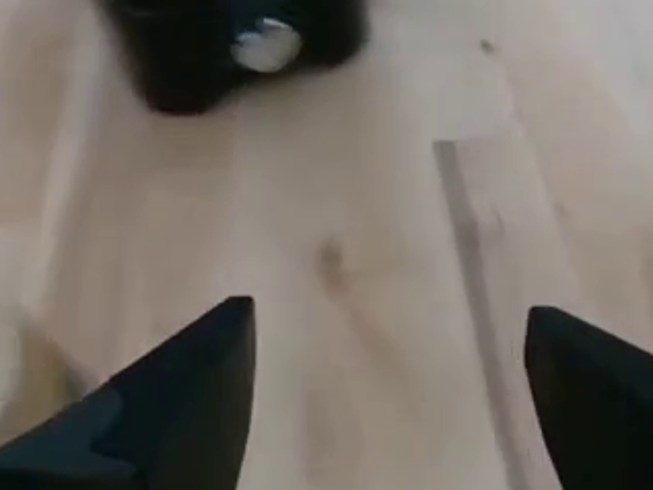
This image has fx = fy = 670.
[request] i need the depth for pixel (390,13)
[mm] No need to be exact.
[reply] Around 350 millimetres.
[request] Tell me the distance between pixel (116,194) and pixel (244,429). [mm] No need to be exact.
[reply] Around 226 millimetres.
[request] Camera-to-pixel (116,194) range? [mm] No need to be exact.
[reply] Around 301 millimetres.
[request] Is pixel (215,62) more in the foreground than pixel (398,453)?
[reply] No.
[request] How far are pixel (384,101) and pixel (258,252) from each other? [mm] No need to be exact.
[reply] Around 99 millimetres.
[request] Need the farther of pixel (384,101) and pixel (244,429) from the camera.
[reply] Pixel (384,101).
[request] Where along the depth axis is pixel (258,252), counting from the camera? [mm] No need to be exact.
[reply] Around 277 millimetres.
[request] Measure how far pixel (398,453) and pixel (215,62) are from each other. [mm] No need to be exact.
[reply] Around 190 millimetres.
